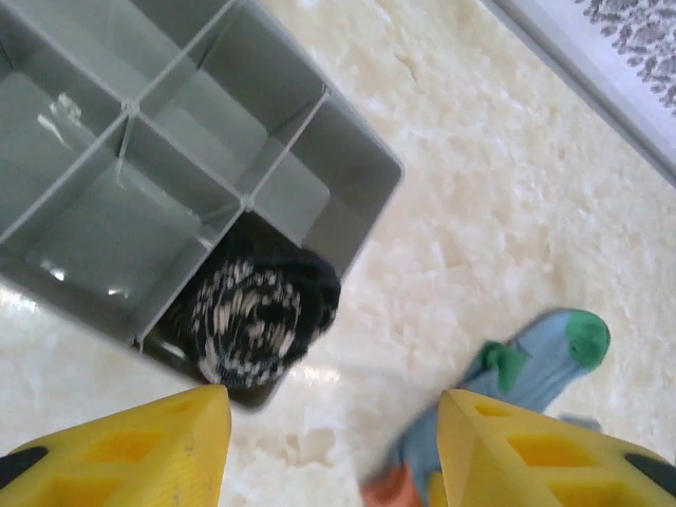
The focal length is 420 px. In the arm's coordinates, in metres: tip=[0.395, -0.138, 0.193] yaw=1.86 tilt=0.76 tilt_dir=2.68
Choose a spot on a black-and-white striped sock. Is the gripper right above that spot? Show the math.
Black-and-white striped sock: at (257, 318)
Spot straight below the gripper: (212, 353)
Gap right in the picture ≈ 0.019 m
Gap up in the picture ≈ 0.014 m
Picture right, in the arm's axes = (cos(yaw), sin(yaw)) = (cos(1.86), sin(1.86)) = (-0.285, 0.958)
Picture up, in the arm's axes = (-sin(yaw), cos(yaw)) = (-0.958, -0.285)
Move = gap right × picture right + gap up × picture up = 0.019 × (-0.285, 0.958) + 0.014 × (-0.958, -0.285) = (-0.019, 0.014) m
Target = tip + move = (0.395, -0.138) + (-0.019, 0.014) = (0.376, -0.124) m
Length of the move = √((-0.019)² + 0.014²) = 0.024 m
Lined up (within 0.02 m)? 0.024 ≥ 0.02, so no
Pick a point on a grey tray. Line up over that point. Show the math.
Grey tray: at (349, 174)
Spot straight below the gripper: (212, 353)
Gap right in the picture ≈ 0.100 m
Gap up in the picture ≈ 0.101 m
Picture right, in the arm's axes = (cos(yaw), sin(yaw)) = (cos(1.86), sin(1.86)) = (-0.285, 0.958)
Picture up, in the arm's axes = (-sin(yaw), cos(yaw)) = (-0.958, -0.285)
Move = gap right × picture right + gap up × picture up = 0.100 × (-0.285, 0.958) + 0.101 × (-0.958, -0.285) = (-0.125, 0.067) m
Target = tip + move = (0.395, -0.138) + (-0.125, 0.067) = (0.270, -0.071) m
Length of the move = √((-0.125)² + 0.067²) = 0.142 m
Lined up before moving (within 0.02 m)? 0.142 ≥ 0.02, so no
